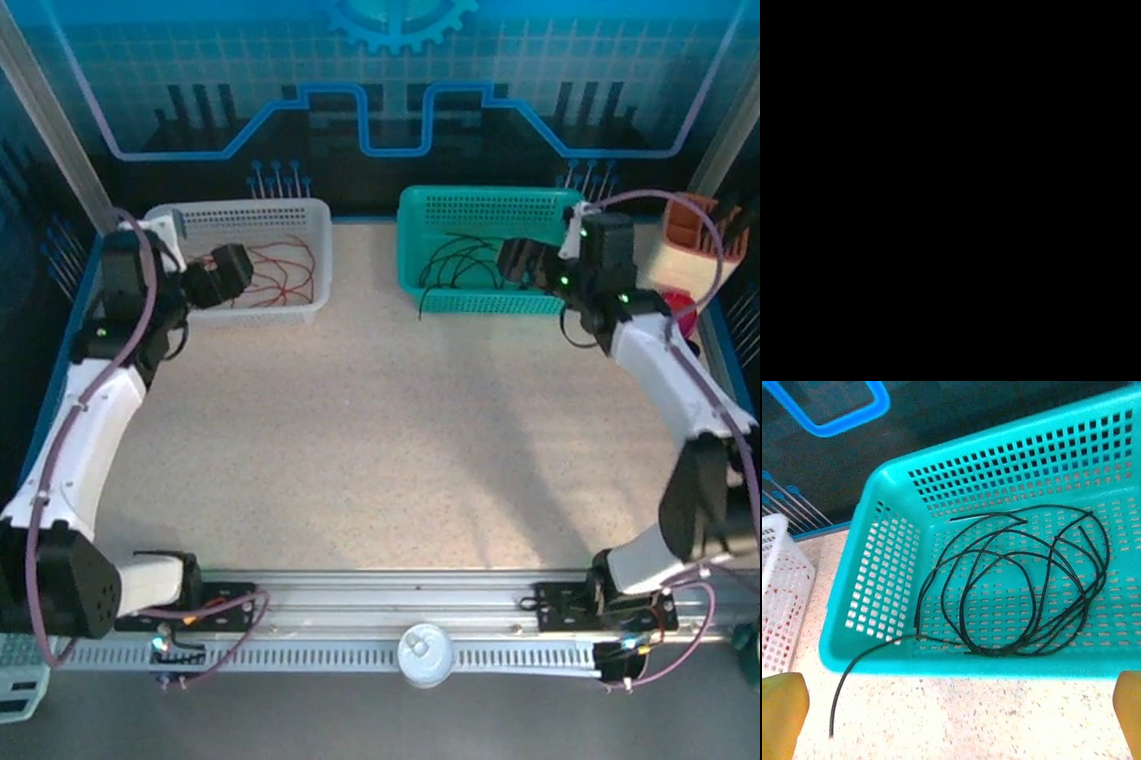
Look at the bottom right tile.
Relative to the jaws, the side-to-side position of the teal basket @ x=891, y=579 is 7.9 cm to the left.
